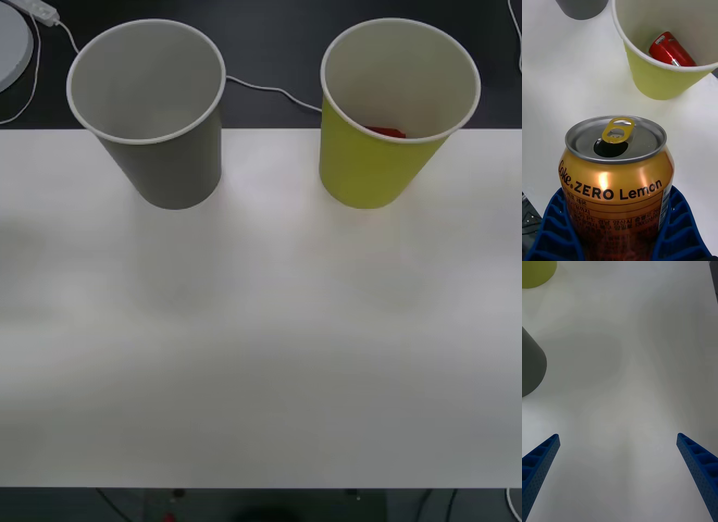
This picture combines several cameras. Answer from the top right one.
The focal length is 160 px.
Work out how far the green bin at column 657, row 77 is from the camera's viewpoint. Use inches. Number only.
10.0
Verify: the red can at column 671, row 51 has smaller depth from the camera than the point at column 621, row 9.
nope
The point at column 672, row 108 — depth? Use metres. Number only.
0.424
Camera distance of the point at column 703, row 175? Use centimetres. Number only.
40.3
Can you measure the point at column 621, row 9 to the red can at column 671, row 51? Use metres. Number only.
0.168
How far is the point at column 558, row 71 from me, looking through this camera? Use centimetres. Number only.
46.9
